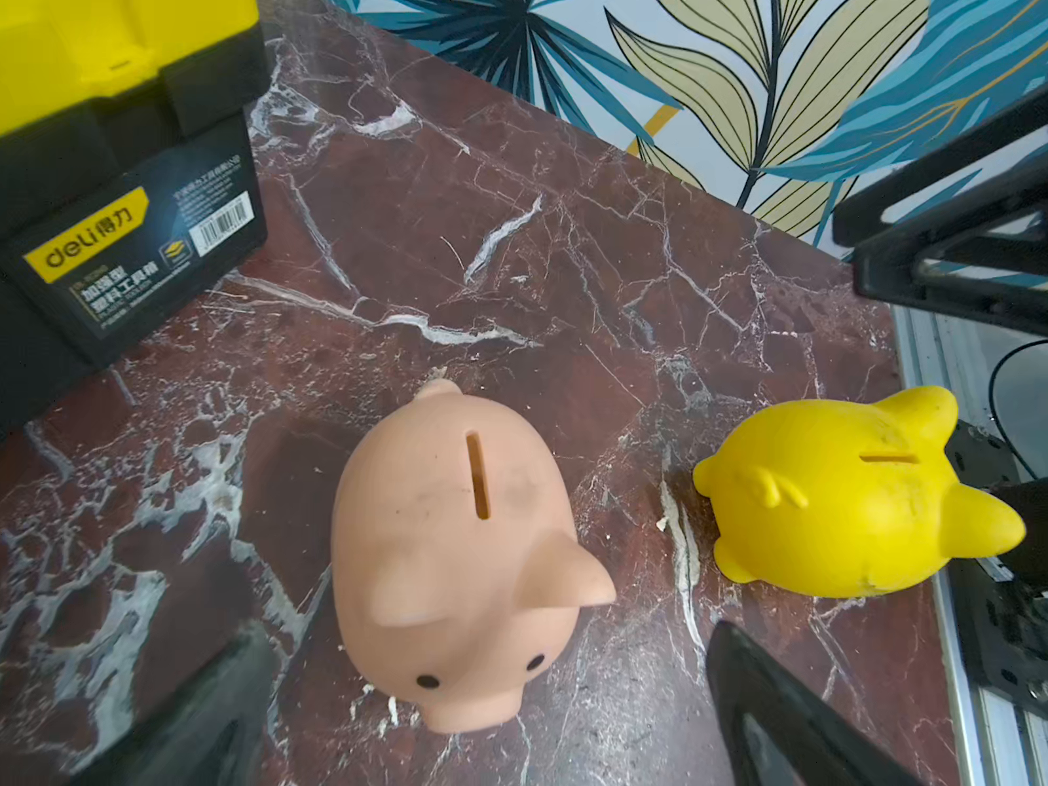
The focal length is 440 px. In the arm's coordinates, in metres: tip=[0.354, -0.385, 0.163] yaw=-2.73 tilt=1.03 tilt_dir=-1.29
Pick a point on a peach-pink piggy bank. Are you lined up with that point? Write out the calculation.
Peach-pink piggy bank: at (465, 574)
Where the gripper would land if lowered vertically: (452, 653)
Error right in the image ≈ 0.003 m
Error up in the image ≈ 0.021 m
Image right, in the arm's axes = (cos(yaw), sin(yaw)) = (cos(-2.73), sin(-2.73)) = (-0.916, -0.400)
Image up, in the arm's axes = (-sin(yaw), cos(yaw)) = (0.400, -0.916)
Move = error right * image right + error up * image up = 0.003 * (-0.916, -0.400) + 0.021 * (0.400, -0.916) = (0.006, -0.020) m
Goal = tip + move = (0.354, -0.385) + (0.006, -0.020) = (0.360, -0.405) m
Length of the move = sqrt(0.006^2 + (-0.020)^2) = 0.021 m
Lined up (within 0.02 m)? 0.021 >= 0.02, so no
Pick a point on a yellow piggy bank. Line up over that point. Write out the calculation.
Yellow piggy bank: at (845, 509)
Where the gripper would land if lowered vertically: (452, 653)
Error right in the image ≈ 0.185 m
Error up in the image ≈ 0.058 m
Image right, in the arm's axes = (cos(yaw), sin(yaw)) = (cos(-2.73), sin(-2.73)) = (-0.916, -0.400)
Image up, in the arm's axes = (-sin(yaw), cos(yaw)) = (0.400, -0.916)
Move = error right * image right + error up * image up = 0.185 * (-0.916, -0.400) + 0.058 * (0.400, -0.916) = (-0.146, -0.127) m
Goal = tip + move = (0.354, -0.385) + (-0.146, -0.127) = (0.208, -0.512) m
Length of the move = sqrt((-0.146)^2 + (-0.127)^2) = 0.194 m
Lined up before the move (within 0.02 m)? 0.194 >= 0.02, so no
